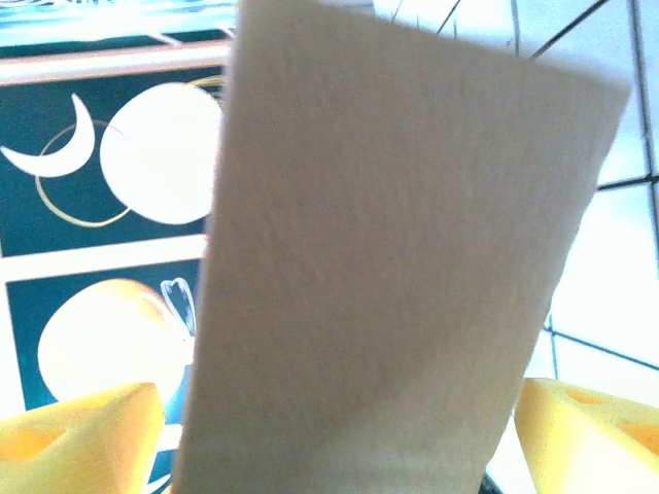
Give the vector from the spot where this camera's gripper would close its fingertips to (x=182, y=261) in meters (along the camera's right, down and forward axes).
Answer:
(-0.271, -0.015, 0.652)

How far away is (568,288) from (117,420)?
28.8cm

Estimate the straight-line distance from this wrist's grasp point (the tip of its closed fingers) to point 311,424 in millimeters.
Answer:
25

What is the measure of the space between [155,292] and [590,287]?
686mm

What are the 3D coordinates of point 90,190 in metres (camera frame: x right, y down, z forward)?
(-0.433, -0.109, 0.731)

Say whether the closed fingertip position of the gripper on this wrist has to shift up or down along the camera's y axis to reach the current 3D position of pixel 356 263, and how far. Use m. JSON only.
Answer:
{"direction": "up", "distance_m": 0.033}

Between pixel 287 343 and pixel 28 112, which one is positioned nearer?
pixel 287 343

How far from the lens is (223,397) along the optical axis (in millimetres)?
64

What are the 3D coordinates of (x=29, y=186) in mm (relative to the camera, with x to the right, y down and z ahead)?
(-538, -116, 722)

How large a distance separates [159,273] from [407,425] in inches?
29.34

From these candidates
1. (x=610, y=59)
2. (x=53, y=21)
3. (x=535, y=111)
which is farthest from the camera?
(x=53, y=21)

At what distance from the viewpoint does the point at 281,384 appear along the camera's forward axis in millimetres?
65

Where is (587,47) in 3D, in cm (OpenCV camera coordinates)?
(15.0, -11.8, 23.4)

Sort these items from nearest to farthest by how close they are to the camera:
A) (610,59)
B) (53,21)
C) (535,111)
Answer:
(535,111), (610,59), (53,21)

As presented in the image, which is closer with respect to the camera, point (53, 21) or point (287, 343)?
point (287, 343)

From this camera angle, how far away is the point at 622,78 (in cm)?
21.3

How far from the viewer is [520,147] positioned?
0.194ft

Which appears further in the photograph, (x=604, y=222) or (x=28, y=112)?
(x=28, y=112)

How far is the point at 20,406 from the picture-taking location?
737 millimetres

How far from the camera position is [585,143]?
0.201ft

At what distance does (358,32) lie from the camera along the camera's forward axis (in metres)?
0.051

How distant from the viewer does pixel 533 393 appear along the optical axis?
85 millimetres

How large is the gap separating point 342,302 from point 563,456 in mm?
53

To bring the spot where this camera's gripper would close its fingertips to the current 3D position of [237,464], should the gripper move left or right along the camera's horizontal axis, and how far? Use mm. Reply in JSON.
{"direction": "left", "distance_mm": 18}

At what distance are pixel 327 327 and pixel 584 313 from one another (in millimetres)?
264

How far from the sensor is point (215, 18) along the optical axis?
730mm

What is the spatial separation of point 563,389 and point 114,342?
80.1cm
